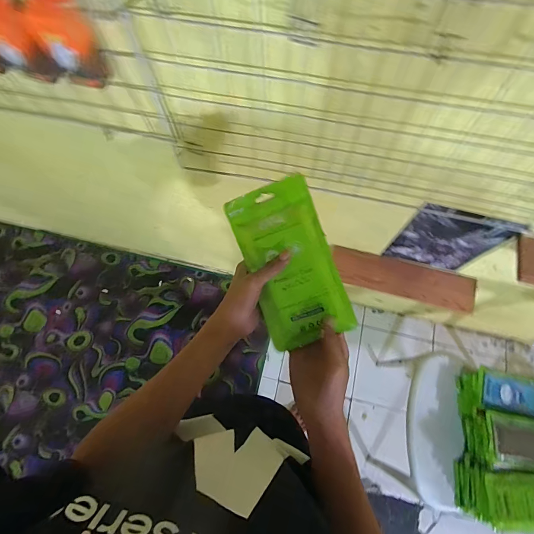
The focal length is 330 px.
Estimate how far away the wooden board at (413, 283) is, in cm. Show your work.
Edge pixels: (335, 262), (475, 297)
Physical size ~ 40.2 cm
Size in the image = sqrt((475 - 335)**2 + (297 - 262)**2) = 144 px
Depth = focal length * physical size / size in the image = 330 * 40.2 / 144 = 92.1 cm
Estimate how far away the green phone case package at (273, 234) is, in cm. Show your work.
Edge pixels: (261, 186), (316, 338)
Physical size ~ 21.0 cm
Size in the image = sqrt((316 - 261)**2 + (338 - 186)**2) = 162 px
Depth = focal length * physical size / size in the image = 330 * 21.0 / 162 = 42.8 cm
